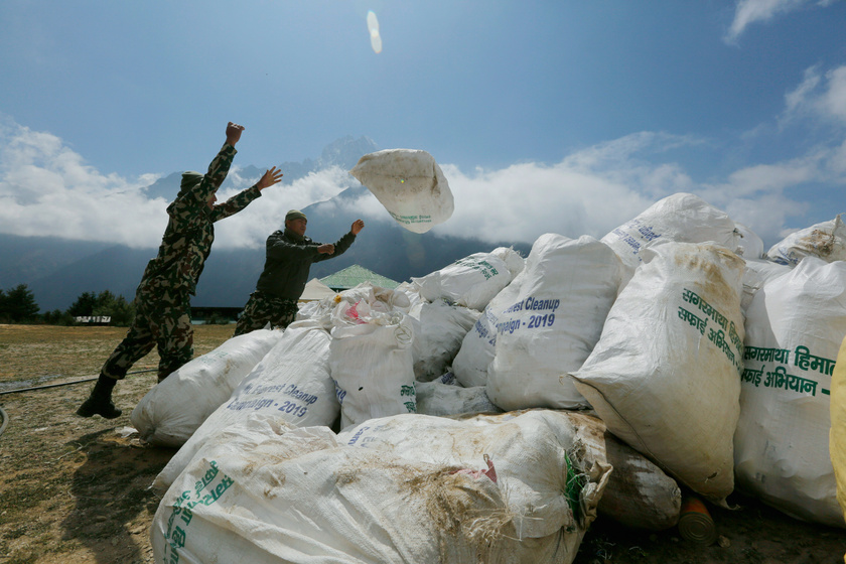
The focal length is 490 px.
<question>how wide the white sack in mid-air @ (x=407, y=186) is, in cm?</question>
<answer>47.2 cm</answer>
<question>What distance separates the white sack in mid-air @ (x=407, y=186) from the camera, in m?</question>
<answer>3.230 m</answer>
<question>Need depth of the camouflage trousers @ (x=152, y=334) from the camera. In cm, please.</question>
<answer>296.8 cm</answer>
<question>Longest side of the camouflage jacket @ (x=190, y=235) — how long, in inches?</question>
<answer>40.5 in</answer>
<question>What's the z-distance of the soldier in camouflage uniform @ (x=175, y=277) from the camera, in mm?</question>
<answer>2974 mm</answer>
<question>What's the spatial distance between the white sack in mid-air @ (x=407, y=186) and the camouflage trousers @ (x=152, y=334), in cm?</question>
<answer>183.9 cm</answer>
